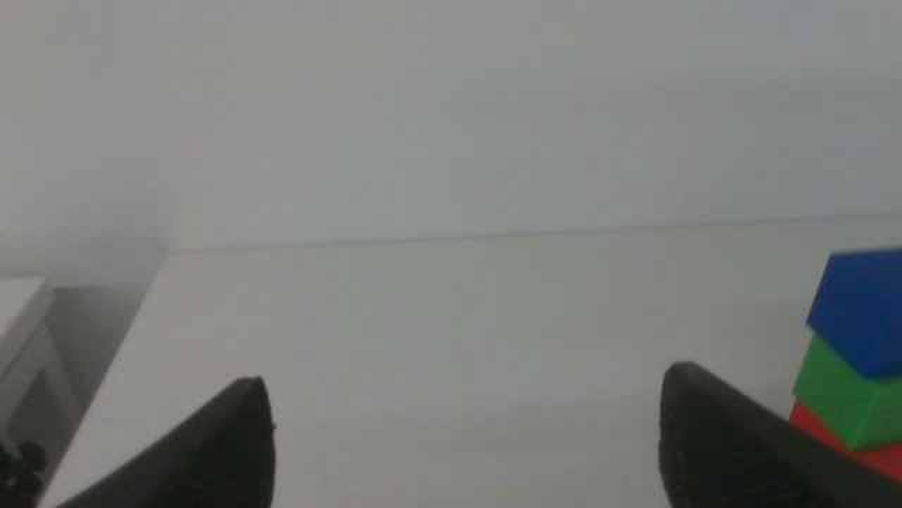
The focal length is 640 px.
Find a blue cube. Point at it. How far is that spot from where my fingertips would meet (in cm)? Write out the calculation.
Where the fingertips would meet: pixel (477, 410), depth: about 11.9 cm
Blue cube: pixel (856, 308), depth: about 32.4 cm
Forward = object depth - fingertip depth = 32.4 - 11.9 = 20.5 cm
Right of the fingertips: about 19.8 cm
Down from the fingertips: about -0.3 cm
Distance = sqrt(forward^2 + right^2 + down^2) = sqrt(20.5^2 + 19.8^2 + (-0.3)^2) = 28.5 cm
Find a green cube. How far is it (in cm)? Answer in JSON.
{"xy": [853, 402], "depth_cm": 33.7}
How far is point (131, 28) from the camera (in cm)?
52.2
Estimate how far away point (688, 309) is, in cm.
55.0
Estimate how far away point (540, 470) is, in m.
0.408
